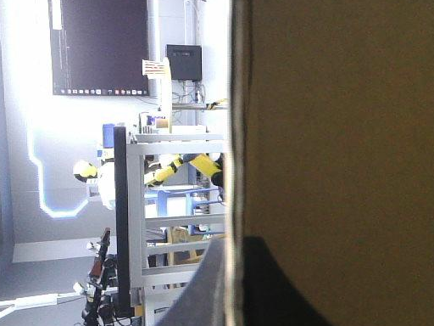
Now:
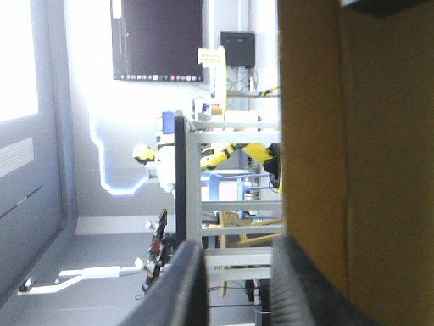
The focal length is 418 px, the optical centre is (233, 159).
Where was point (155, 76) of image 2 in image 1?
[98, 91]
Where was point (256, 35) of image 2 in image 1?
[202, 48]
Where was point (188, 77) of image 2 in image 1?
[133, 91]
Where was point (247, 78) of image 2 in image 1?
[195, 92]
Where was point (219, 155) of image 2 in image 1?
[165, 170]
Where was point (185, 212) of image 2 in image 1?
[127, 230]
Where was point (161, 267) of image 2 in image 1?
[102, 291]
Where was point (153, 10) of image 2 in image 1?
[94, 23]
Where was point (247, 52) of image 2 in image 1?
[193, 65]
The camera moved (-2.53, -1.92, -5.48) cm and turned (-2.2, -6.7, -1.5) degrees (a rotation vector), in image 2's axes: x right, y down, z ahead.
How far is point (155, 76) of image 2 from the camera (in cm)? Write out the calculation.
Same point in image 1: (98, 91)
Lens distortion: small
Corrected for the turn = (98, 91) rotated by (2.2, 6.7, 1.5) degrees = (151, 74)
Disparity in x = 151 - 155 = -4 px, too small to triangulate
Depth ≈ 575.3 cm
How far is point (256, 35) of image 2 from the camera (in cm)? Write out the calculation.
Same point in image 1: (202, 48)
Lens distortion: small
Corrected for the turn = (202, 48) rotated by (2.2, 6.7, 1.5) degrees = (254, 31)
Disparity in y = 31 - 35 = -4 px, too small to triangulate
Depth ≈ 570.2 cm
